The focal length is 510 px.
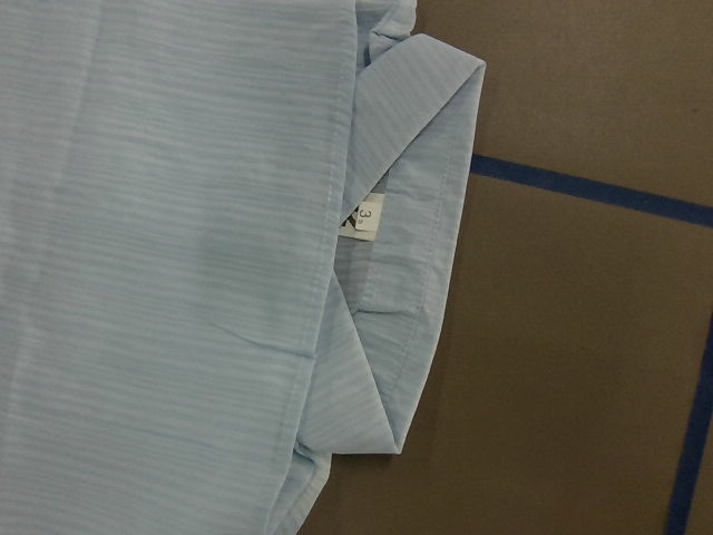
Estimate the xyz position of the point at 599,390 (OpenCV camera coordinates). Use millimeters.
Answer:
(117, 60, 249)

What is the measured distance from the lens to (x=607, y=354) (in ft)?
0.82

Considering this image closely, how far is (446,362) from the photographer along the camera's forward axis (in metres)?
0.26

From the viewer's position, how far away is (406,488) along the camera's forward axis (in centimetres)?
25.2

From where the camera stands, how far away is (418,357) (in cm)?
25.4

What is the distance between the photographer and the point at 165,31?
0.28 meters

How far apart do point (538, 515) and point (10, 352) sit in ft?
0.92

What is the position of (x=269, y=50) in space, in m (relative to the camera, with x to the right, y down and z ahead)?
(-0.048, -0.115, 0.276)

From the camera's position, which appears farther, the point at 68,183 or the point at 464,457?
the point at 68,183

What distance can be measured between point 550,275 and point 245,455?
17.6 centimetres

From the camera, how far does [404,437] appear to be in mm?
249

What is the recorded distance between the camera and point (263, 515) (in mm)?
255

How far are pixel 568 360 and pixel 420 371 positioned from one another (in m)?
0.07

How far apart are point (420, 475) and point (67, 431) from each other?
0.595 feet

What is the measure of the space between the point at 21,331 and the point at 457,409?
0.754ft

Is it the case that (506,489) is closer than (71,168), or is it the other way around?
(506,489)

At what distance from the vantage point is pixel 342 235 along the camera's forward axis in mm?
265

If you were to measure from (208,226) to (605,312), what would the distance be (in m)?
0.20

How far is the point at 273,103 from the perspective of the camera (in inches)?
10.76

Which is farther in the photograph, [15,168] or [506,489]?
[15,168]

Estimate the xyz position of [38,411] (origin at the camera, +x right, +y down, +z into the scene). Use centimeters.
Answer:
(-16.6, 7.6, 26.6)
